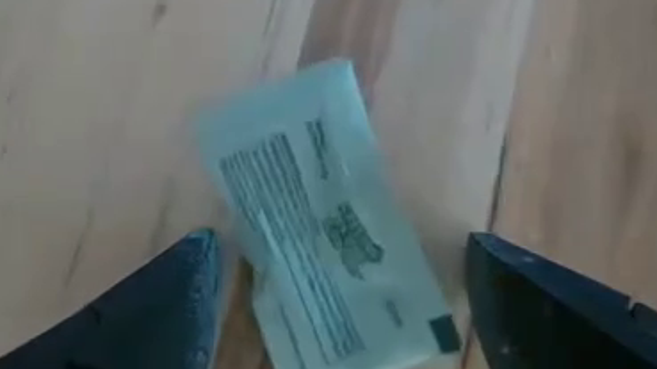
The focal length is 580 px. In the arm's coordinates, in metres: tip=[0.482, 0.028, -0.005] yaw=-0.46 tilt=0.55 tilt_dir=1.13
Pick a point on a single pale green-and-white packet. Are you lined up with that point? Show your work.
Single pale green-and-white packet: pixel (326, 234)
Spot straight below the gripper: (347, 254)
Gap right in the image: about -0.004 m
Gap up in the image: about 0.004 m
Image right, in the arm's axes = (cos(yaw), sin(yaw)) = (cos(-0.46), sin(-0.46)) = (0.896, -0.444)
Image up, in the arm's axes = (-sin(yaw), cos(yaw)) = (0.444, 0.896)
Move = gap right * image right + gap up * image up = -0.004 * (0.896, -0.444) + 0.004 * (0.444, 0.896) = (-0.002, 0.005) m
Target = tip + move = (0.482, 0.028) + (-0.002, 0.005) = (0.480, 0.033) m
Length of the move = sqrt((-0.002)^2 + 0.005^2) = 0.005 m
Lined up (within 0.02 m)? 0.005 < 0.02, so yes
